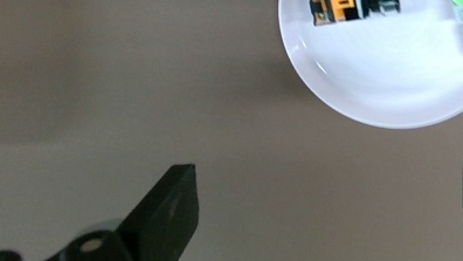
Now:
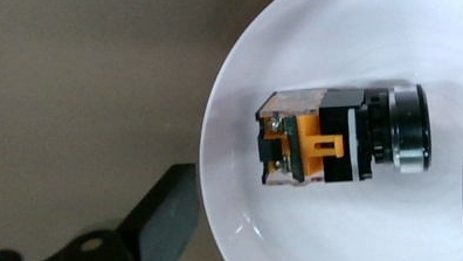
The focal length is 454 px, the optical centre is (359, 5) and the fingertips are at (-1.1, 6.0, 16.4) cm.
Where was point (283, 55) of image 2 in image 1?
out of view
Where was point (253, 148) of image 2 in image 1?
[307, 10]
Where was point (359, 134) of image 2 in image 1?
out of view
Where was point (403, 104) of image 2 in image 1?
out of view
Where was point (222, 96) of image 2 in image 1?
out of view
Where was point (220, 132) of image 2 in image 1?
[288, 7]
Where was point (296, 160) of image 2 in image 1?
[330, 11]
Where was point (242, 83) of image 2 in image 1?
out of view
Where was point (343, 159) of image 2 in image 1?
[354, 8]
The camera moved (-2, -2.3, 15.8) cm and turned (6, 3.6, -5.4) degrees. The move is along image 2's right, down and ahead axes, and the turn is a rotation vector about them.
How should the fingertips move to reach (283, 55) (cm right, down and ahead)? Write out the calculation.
In image 1: out of view, so can't triangulate
Estimated depth ≈ 19.6 cm
Right of the camera = (x - centre x) · depth / focal length = (283 - 359) · 19.6 / 454 = -3.3 cm
Down from the camera = (y - centre y) · depth / focal length = (55 - 5) · 19.6 / 454 = 2.2 cm
Offset = (right, down, depth) - fingertips = (-3.3, 2.2, 19.6) - (-1.1, 6.0, 16.4) = (-2.2, -3.8, 3.2) cm
If I closed now, would that point be between the fingertips? no
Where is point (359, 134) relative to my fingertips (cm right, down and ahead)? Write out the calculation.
In image 1: out of view, so can't triangulate
Estimated depth ≈ 17.1 cm
Right of the camera = (x - centre x) · depth / focal length = (359 - 359) · 17.1 / 454 = 0.0 cm
Down from the camera = (y - centre y) · depth / focal length = (134 - 5) · 17.1 / 454 = 4.9 cm
Offset = (right, down, depth) - fingertips = (0.0, 4.9, 17.1) - (-1.1, 6.0, 16.4) = (1.1, -1.1, 0.7) cm
If I closed now, would that point be between the fingertips? maybe
